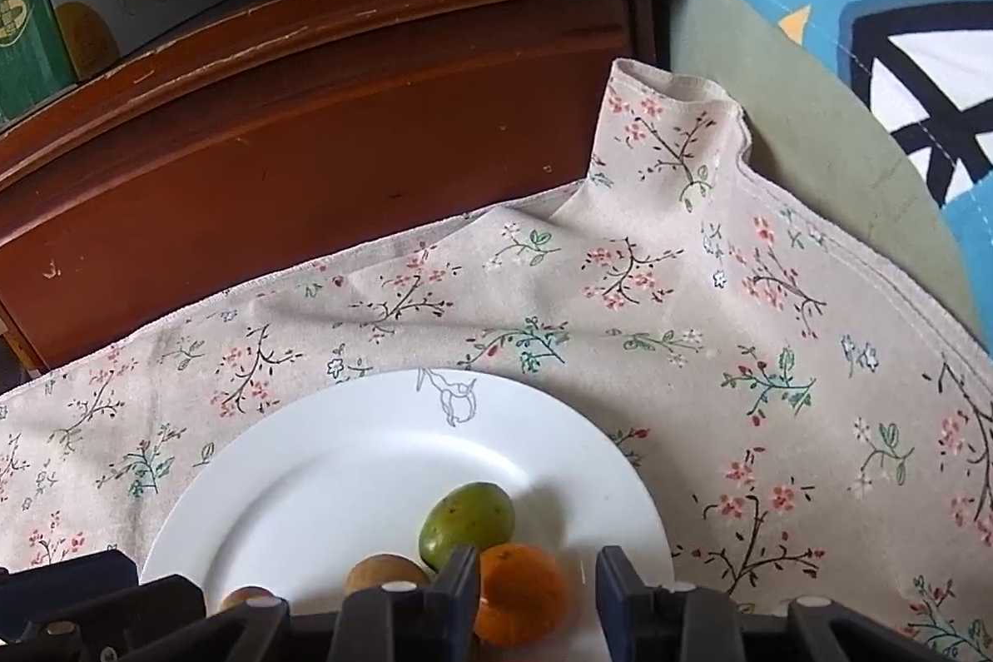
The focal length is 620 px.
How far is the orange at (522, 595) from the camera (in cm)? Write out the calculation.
True size ~ 3.0 cm
Endpoints: (519, 645), (527, 545)
Apparent size = sqrt((527 - 519)**2 + (645 - 545)**2) = 100 px
Depth = focal length * true size / apparent size = 620 * 3.0 / 100 = 18.6 cm
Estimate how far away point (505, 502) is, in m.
0.206
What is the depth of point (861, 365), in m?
0.195
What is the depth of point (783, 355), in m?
0.252
